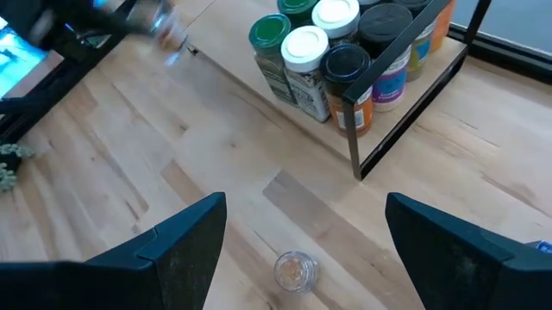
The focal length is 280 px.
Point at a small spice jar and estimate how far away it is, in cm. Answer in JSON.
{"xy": [332, 21], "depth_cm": 25.8}
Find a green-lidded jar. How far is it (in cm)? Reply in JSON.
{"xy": [271, 28], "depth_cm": 28.0}
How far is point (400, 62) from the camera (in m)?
0.253
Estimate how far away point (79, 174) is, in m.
0.501
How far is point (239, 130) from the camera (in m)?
0.433
